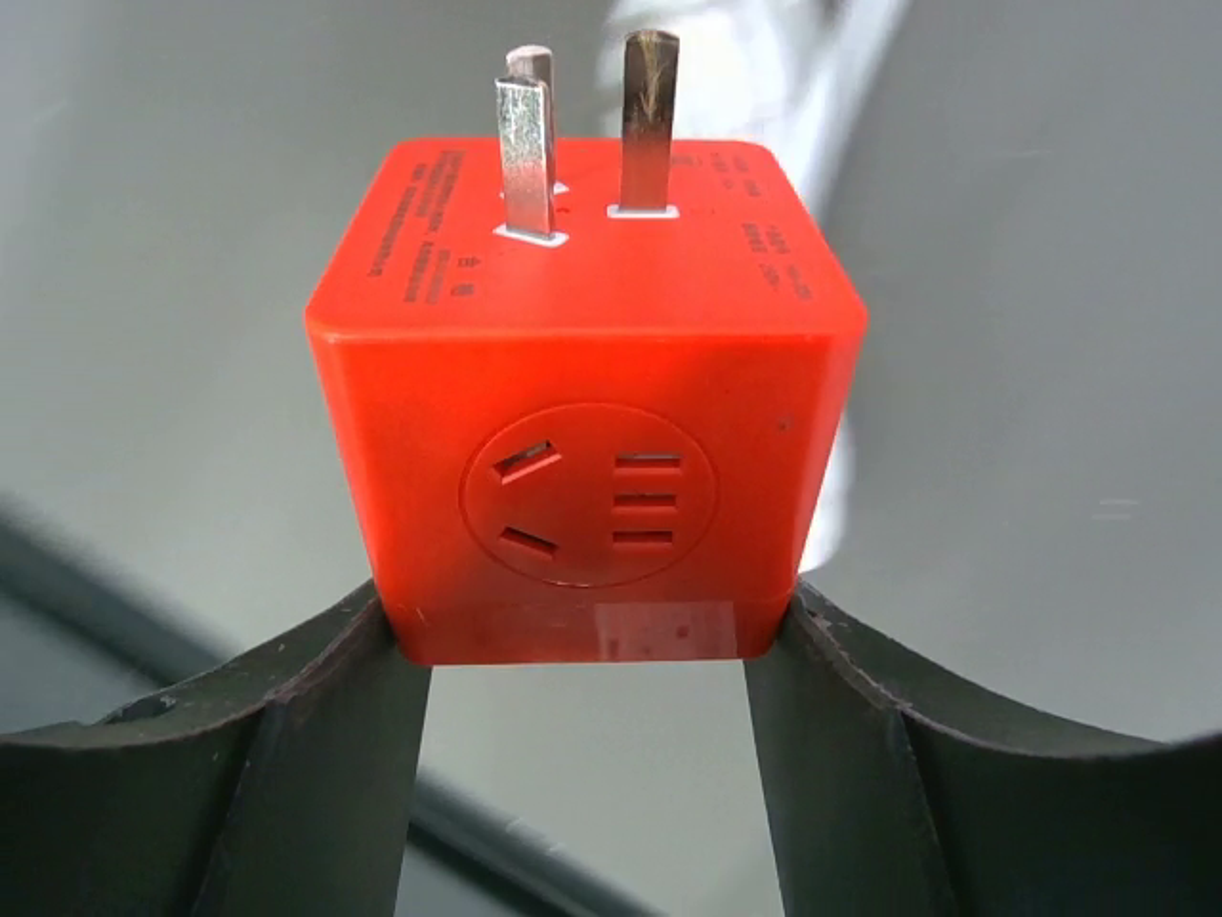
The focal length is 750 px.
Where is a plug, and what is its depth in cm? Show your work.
Location: (583, 344)
Opposite edges: (316, 355), (860, 339)
Span in pixels = √((860 − 316)² + (355 − 339)²) = 544 px
Actual span ≈ 5.8 cm
Depth = focal length × actual span ÷ span in pixels = 750 × 5.8 ÷ 544 = 8.0 cm
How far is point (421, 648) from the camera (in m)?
0.112
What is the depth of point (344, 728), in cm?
9.2
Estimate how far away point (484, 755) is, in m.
0.301
